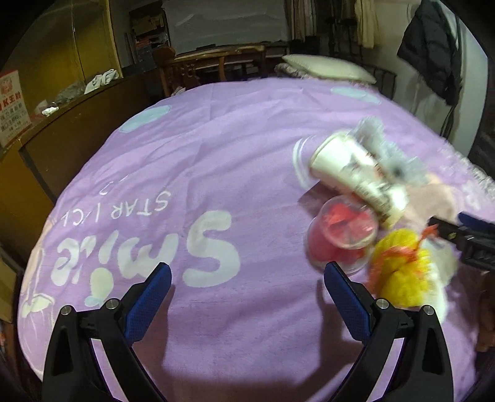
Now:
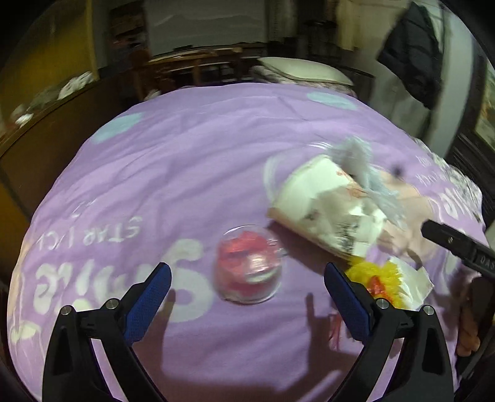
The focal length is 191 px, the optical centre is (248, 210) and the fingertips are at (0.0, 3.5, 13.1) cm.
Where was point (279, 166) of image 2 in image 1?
[306, 148]
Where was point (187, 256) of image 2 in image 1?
[215, 226]
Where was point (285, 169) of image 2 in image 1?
[311, 151]
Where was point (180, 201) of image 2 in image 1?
[210, 178]
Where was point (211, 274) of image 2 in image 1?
[239, 242]
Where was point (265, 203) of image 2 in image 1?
[293, 178]
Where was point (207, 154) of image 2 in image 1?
[236, 138]
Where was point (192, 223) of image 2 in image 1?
[222, 197]
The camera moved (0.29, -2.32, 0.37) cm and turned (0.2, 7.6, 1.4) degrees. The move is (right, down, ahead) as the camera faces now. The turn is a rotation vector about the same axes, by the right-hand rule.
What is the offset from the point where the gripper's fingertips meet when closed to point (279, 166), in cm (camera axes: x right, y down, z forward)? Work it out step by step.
In image 1: (306, 148)
Lens distortion: too large to triangulate
Estimated depth ≈ 21.2 cm
Right of the camera ≈ 3.5 cm
Down from the camera ≈ -5.1 cm
Offset = (right, down, depth) - fingertips = (3.5, -5.1, 21.2) - (0.0, 3.5, 13.1) = (3.5, -8.6, 8.1) cm
Would closing now pinch that exact spot? no
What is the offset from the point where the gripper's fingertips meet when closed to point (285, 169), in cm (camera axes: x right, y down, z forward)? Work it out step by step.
In image 1: (311, 151)
Lens distortion: too large to triangulate
Estimated depth ≈ 21.0 cm
Right of the camera = (x - centre x) * depth / focal length = (285 - 248) * 21.0 / 191 = 4.1 cm
Down from the camera = (y - centre y) * depth / focal length = (169 - 210) * 21.0 / 191 = -4.5 cm
Offset = (right, down, depth) - fingertips = (4.1, -4.5, 21.0) - (0.0, 3.5, 13.1) = (4.1, -8.0, 7.9) cm
Would closing now pinch that exact spot? no
